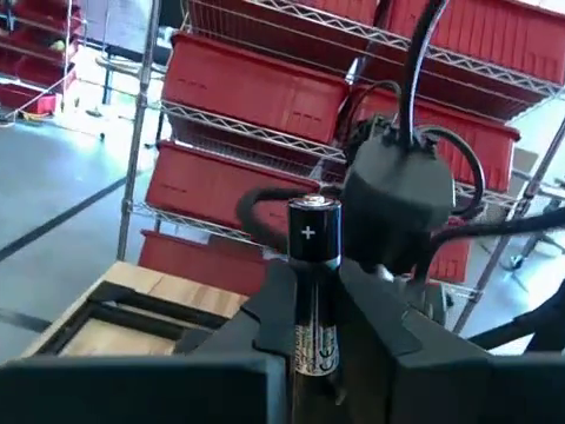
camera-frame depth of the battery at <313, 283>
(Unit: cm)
10.0 centimeters
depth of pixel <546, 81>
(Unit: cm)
103.6 centimeters
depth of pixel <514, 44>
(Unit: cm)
105.0 centimeters
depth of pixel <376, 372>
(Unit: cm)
7.0 centimeters
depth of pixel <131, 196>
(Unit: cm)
114.9 centimeters
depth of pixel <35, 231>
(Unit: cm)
198.8 centimeters
